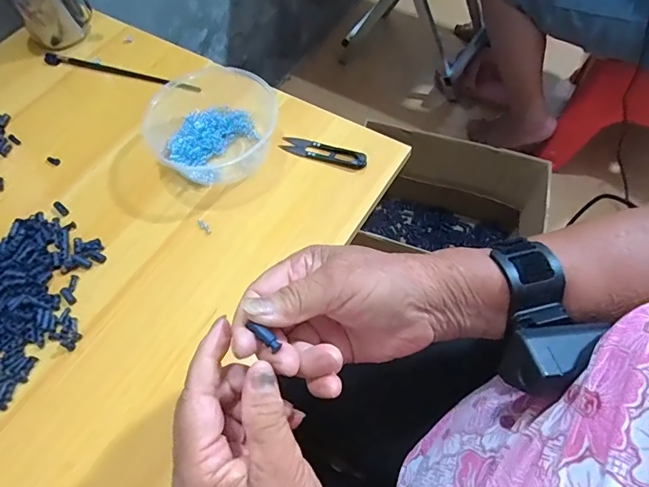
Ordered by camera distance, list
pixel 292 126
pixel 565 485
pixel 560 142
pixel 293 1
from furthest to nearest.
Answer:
1. pixel 293 1
2. pixel 560 142
3. pixel 292 126
4. pixel 565 485

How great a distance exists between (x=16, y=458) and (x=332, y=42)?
147.3 cm

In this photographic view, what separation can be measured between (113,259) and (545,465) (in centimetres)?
40.9

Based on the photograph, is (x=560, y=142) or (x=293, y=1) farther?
(x=293, y=1)

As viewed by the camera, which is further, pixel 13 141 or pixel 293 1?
pixel 293 1

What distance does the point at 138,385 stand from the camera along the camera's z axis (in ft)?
1.299

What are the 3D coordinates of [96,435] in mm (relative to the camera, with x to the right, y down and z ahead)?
(-194, 163, 373)

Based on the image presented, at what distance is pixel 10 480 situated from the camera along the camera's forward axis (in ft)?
1.181

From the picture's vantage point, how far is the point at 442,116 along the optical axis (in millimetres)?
1189

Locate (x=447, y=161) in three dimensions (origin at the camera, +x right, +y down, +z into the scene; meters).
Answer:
(0.248, -0.167, 0.887)

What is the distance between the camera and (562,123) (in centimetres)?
98.5

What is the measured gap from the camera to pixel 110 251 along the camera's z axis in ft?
1.485

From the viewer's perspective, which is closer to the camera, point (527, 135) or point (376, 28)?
point (527, 135)

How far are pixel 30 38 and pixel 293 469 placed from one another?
2.246 feet

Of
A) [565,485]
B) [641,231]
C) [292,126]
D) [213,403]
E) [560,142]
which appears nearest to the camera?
[565,485]

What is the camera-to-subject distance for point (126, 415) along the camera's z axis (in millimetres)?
385

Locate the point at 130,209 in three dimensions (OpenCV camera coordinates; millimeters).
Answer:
(-211, -37, 477)

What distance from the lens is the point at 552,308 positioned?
265 millimetres

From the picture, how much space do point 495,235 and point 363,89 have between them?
0.561 m

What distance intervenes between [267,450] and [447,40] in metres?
1.388

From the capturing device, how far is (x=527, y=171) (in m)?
0.834

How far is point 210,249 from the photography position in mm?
459

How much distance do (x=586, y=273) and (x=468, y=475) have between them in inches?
5.76
